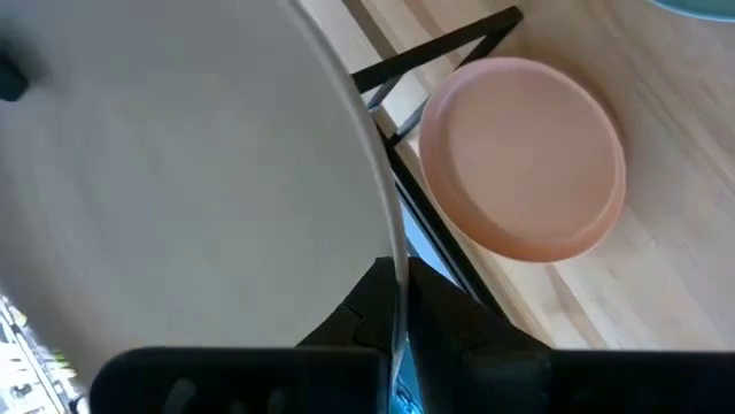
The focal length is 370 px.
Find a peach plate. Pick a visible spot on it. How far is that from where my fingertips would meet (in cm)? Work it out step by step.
Where the fingertips would meet: at (404, 275), depth ≈ 11.0 cm
Peach plate: at (523, 155), depth ≈ 32.2 cm
Ahead = object depth - fingertip depth = 32.2 - 11.0 = 21.2 cm
Right of the fingertips ≈ 12.3 cm
Down from the fingertips ≈ -6.6 cm
Distance = √(ahead² + right² + down²) = √(21.2² + 12.3² + (-6.6)²) = 25.4 cm
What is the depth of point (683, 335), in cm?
28.8
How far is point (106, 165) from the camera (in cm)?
14.8
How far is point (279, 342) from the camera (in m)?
0.146
